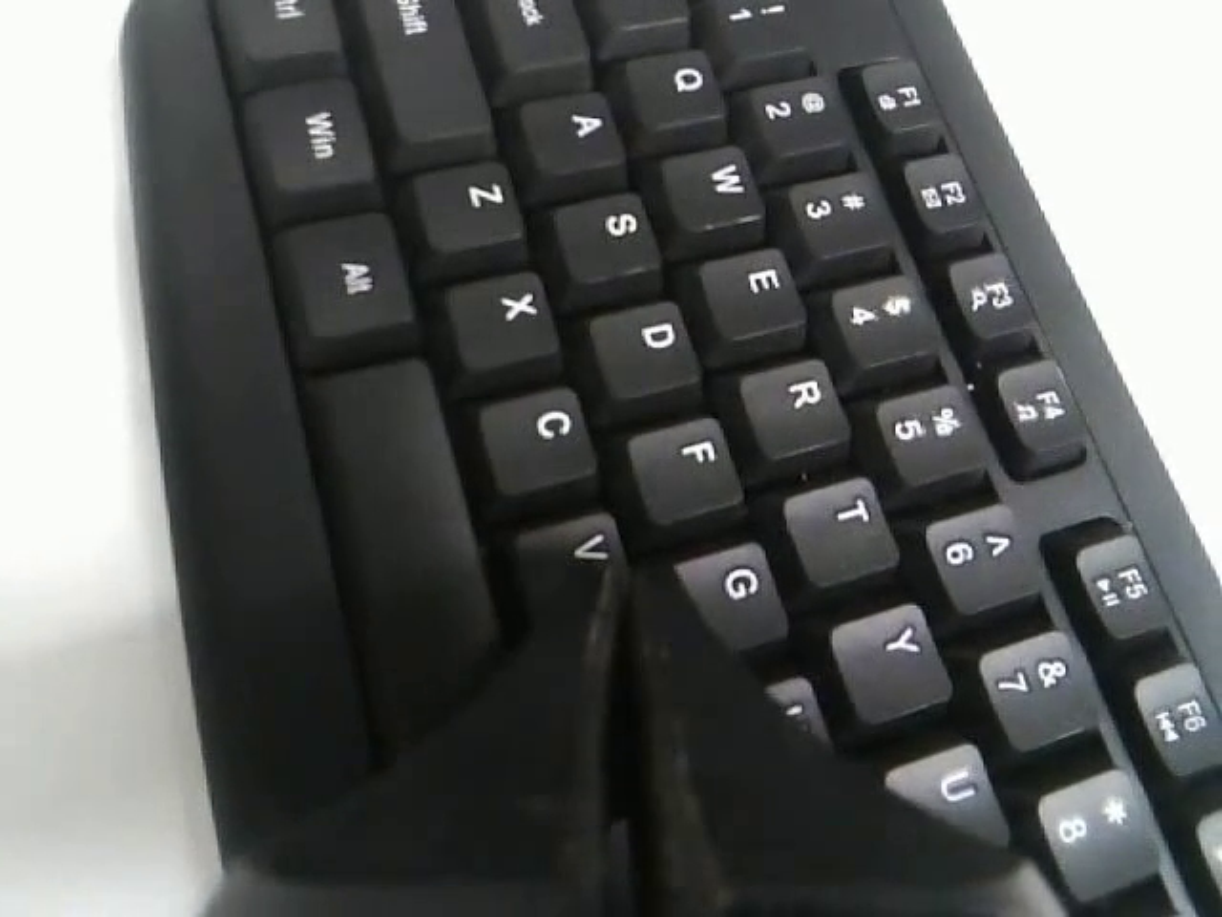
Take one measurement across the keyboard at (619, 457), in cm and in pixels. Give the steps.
Real size ≈ 14.9 cm
Opposite edges: (163, 457), (1156, 457)
Size in pixels = 1156 - 163 = 993 px
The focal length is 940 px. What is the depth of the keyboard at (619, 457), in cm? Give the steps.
Distance = focal length × real size / size in pixels = 940 × 14.9 / 993 = 14.1 cm
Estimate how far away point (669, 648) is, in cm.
9.2
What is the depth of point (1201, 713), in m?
0.133
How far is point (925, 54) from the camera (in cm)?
16.6
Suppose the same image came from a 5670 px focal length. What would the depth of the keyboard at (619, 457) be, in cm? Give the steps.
Distance = focal length × real size / size in pixels = 5670 × 14.9 / 993 = 85.1 cm
